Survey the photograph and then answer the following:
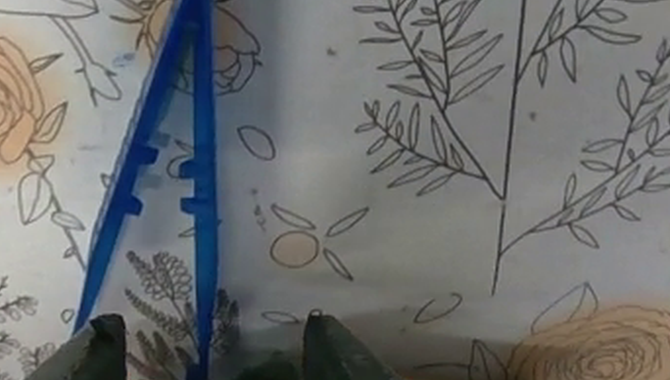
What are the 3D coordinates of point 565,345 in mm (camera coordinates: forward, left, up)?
(185, -48, -33)

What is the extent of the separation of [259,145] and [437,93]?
0.031 metres

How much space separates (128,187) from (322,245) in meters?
0.039

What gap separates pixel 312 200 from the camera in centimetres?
15.4

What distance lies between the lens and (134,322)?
169 millimetres

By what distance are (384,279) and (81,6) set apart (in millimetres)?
78

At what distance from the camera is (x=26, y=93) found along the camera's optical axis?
0.134 metres

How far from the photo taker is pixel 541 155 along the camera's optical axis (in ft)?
0.503

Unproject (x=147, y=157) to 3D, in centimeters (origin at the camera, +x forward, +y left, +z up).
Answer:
(14.1, 3.2, 0.5)

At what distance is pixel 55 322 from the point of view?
0.167 metres

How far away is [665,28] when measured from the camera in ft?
0.460

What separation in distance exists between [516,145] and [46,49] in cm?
8.0

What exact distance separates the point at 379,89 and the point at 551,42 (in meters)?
0.027

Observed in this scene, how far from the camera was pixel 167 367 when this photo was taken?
178 mm

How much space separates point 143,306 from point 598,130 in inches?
3.56

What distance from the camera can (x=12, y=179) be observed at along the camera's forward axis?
14.4cm

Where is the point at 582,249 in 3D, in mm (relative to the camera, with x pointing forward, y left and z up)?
(168, -46, -12)

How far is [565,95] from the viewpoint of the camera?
146mm
